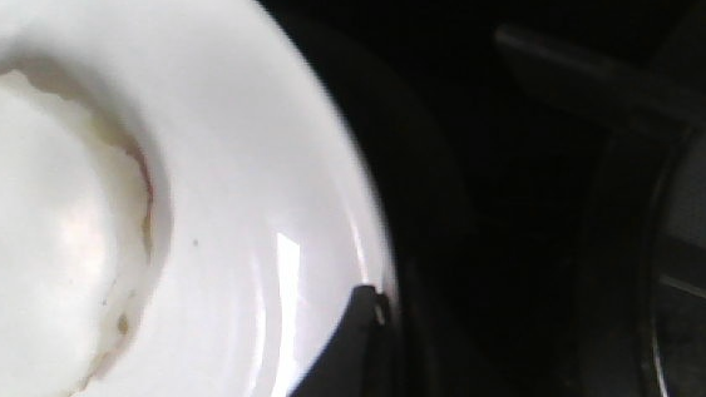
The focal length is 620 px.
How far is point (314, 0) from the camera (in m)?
0.16
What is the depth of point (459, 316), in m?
0.14
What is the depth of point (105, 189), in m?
0.14
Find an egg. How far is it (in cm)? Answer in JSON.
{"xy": [67, 179], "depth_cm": 14.3}
